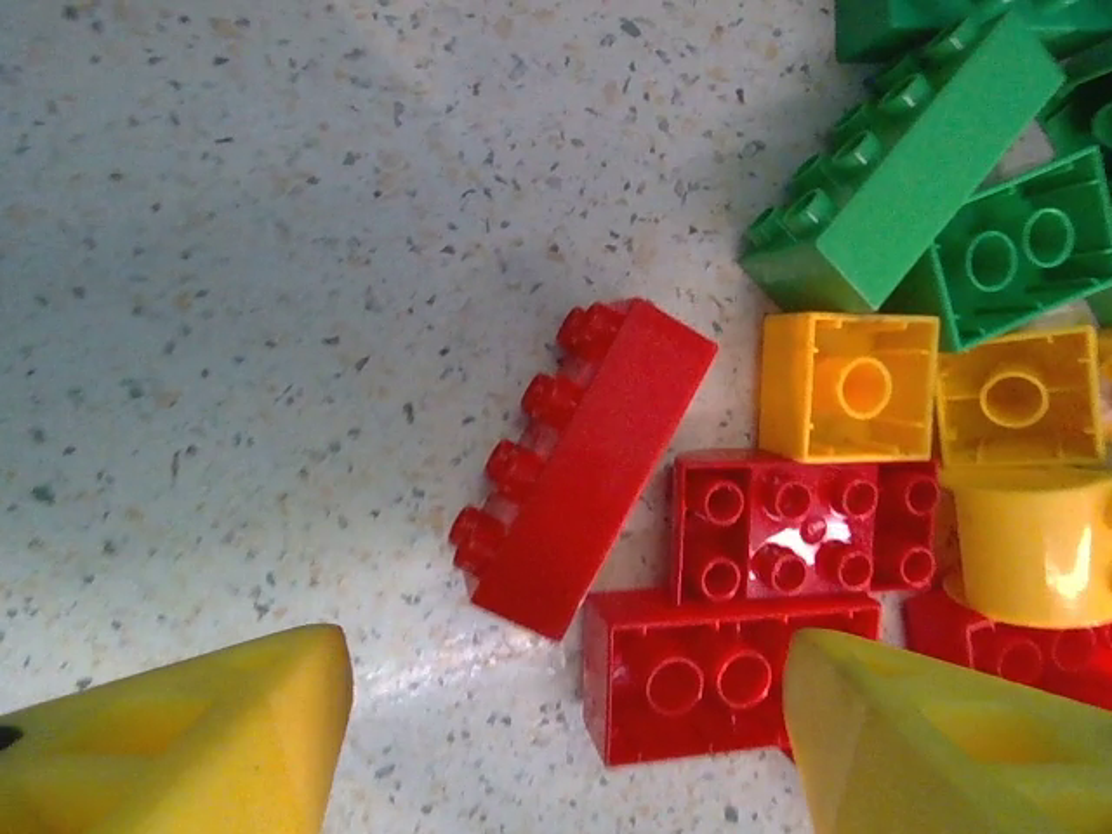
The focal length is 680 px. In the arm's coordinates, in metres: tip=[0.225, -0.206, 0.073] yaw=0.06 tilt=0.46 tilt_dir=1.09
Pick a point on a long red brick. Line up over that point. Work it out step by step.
Long red brick: pixel (582, 463)
Where the gripper would land: (523, 591)
Error right in the picture ≈ 0.010 m
Error up in the picture ≈ 0.023 m
Picture right, in the arm's axes = (cos(yaw), sin(yaw)) = (cos(0.06), sin(0.06)) = (0.998, 0.060)
Picture up, in the arm's axes = (-sin(yaw), cos(yaw)) = (-0.060, 0.998)
Move = error right × picture right + error up × picture up = 0.010 × (0.998, 0.060) + 0.023 × (-0.060, 0.998) = (0.009, 0.024) m
Goal = tip + move = (0.225, -0.206) + (0.009, 0.024) = (0.234, -0.182) m
Distance to move = √(0.009² + 0.024²) = 0.026 m
Lined up before moving (within 0.02 m)? 0.026 ≥ 0.02, so no
